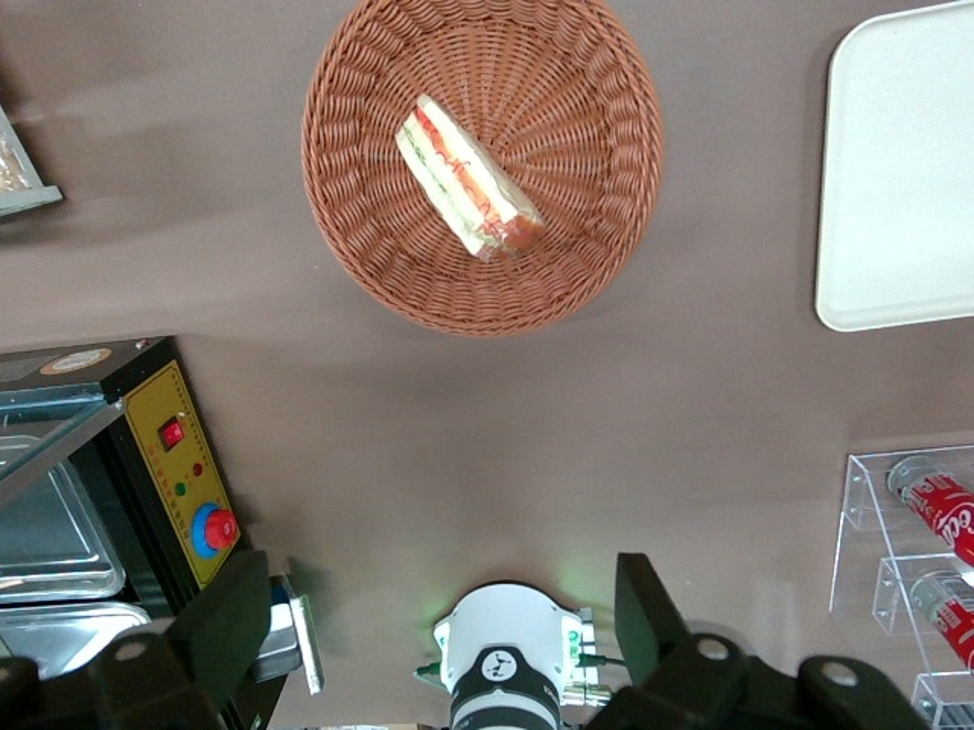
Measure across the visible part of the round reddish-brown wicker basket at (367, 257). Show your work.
Physical size ≈ 29.2 cm
Edges: (303, 168), (662, 168)
Size in pixels = 662 - 303 = 359 px
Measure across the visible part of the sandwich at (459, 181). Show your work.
Physical size ≈ 5.6 cm
Edges: (432, 205), (489, 157)
Size in pixels = √((489 - 432)² + (205 - 157)²) = 75 px
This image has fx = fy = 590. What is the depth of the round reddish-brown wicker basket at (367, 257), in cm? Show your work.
Distance = focal length · physical size / size in pixels = 590 · 29.2 / 359 = 48.0 cm
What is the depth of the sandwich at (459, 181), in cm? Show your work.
Distance = focal length · physical size / size in pixels = 590 · 5.6 / 75 = 44.1 cm
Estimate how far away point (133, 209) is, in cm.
56.3
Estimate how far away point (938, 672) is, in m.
0.739
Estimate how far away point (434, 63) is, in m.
0.486
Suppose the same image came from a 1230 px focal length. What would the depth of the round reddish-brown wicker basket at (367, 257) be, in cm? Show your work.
Distance = focal length · physical size / size in pixels = 1230 · 29.2 / 359 = 100.0 cm
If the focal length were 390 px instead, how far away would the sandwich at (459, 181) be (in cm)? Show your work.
Distance = focal length · physical size / size in pixels = 390 · 5.6 / 75 = 29.1 cm
